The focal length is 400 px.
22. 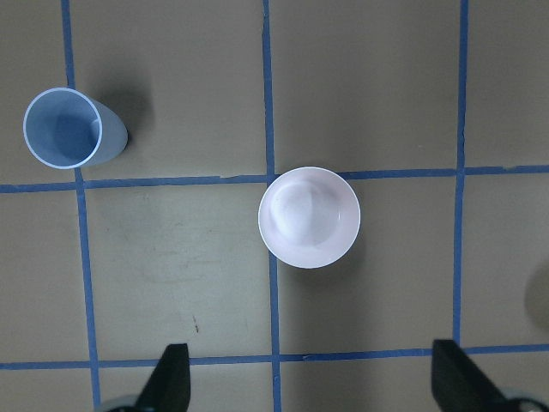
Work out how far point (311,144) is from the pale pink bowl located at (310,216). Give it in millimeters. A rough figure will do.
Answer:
91
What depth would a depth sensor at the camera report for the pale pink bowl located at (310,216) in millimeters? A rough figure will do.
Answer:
505
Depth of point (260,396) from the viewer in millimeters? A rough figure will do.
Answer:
534
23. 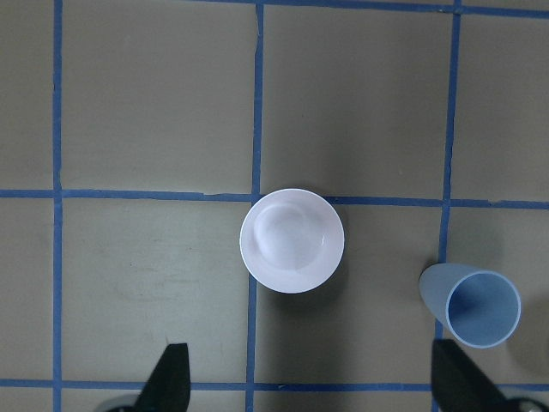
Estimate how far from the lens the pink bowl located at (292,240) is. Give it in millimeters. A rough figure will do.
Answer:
495
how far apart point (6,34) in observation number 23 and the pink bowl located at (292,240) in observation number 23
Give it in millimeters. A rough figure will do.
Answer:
426
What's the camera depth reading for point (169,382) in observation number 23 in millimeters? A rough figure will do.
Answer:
121
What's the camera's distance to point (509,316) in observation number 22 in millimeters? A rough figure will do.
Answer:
523
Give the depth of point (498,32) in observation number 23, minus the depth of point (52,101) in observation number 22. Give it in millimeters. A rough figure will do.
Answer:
69
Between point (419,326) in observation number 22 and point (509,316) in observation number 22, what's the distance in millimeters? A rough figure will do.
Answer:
121
